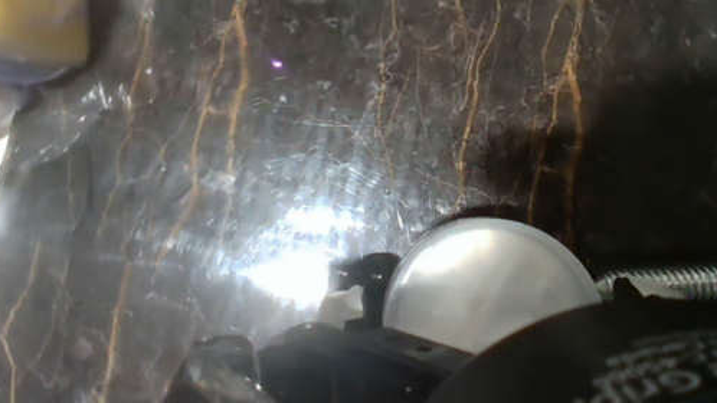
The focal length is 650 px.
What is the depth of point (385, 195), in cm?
28.0
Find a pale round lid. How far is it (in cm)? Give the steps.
Pixel: (488, 275)
Edges: (383, 320), (563, 246)
Size in pixels = sqrt((563 - 383)^2 + (320 - 246)^2) = 195 px
Physical size ≈ 6.2 cm
Distance from the camera = focal length * physical size / size in pixels = 650 * 6.2 / 195 = 20.7 cm
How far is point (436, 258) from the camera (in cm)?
21.1
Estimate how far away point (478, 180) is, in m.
0.279
